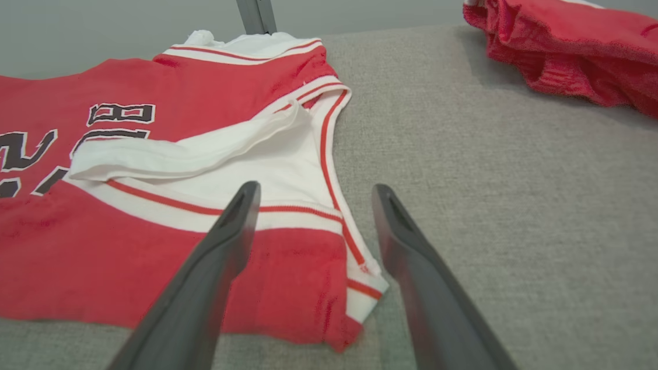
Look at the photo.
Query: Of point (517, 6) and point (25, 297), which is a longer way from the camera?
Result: Point (517, 6).
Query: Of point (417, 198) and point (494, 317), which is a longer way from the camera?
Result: Point (417, 198).
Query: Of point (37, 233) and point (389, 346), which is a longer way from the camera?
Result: Point (37, 233).
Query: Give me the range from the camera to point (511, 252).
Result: 0.129 m.
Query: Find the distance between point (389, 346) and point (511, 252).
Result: 0.068 m.
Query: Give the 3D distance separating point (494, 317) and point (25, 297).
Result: 0.203 m.
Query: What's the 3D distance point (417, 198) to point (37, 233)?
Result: 0.199 m.
